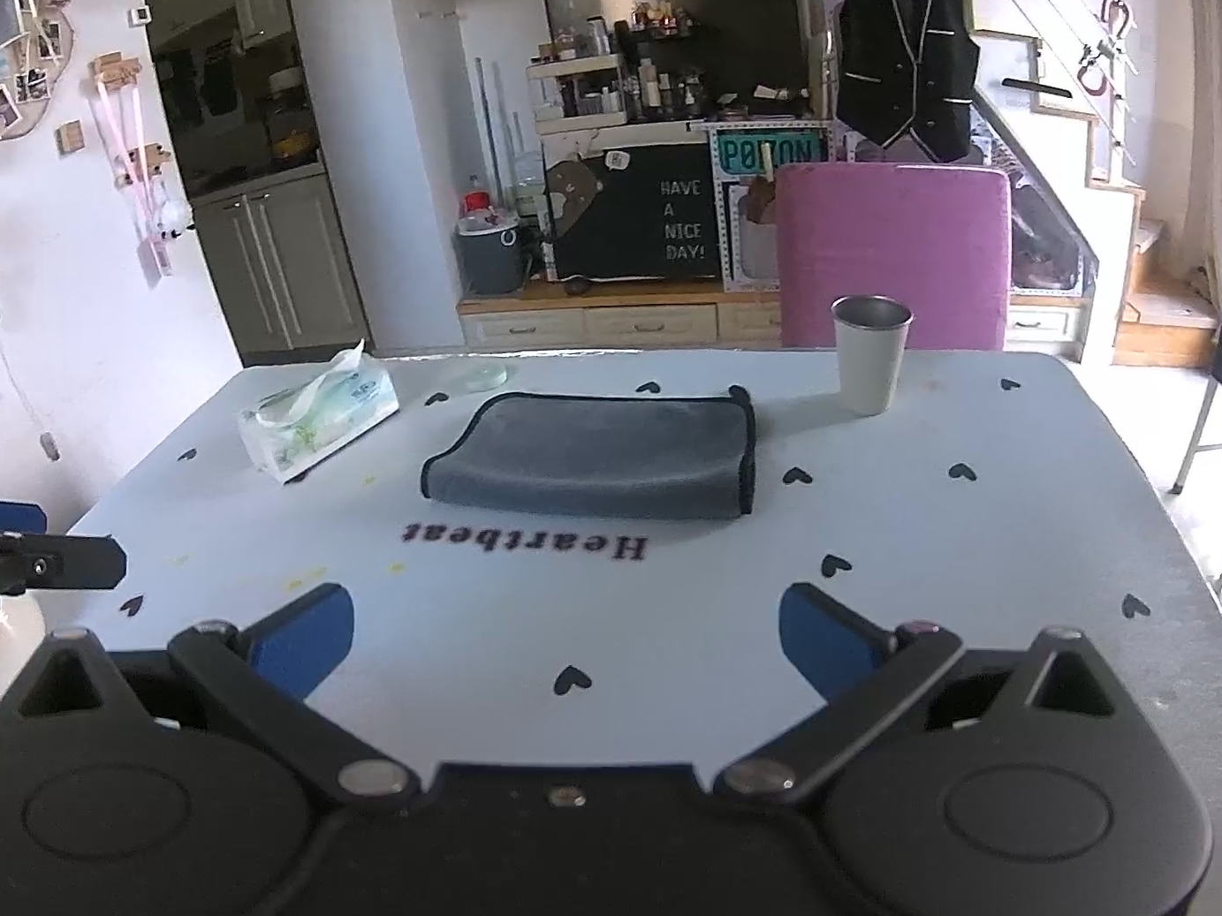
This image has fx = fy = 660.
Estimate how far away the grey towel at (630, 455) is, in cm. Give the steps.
True size ≈ 29.9 cm
Edges: (428, 460), (753, 452)
Apparent size = √((753 − 428)² + (460 − 452)²) = 325 px
Distance from the camera = focal length × true size ÷ apparent size = 660 × 29.9 ÷ 325 = 60.7 cm
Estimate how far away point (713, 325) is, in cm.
227.9
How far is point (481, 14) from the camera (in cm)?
227.5
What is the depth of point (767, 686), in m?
0.39
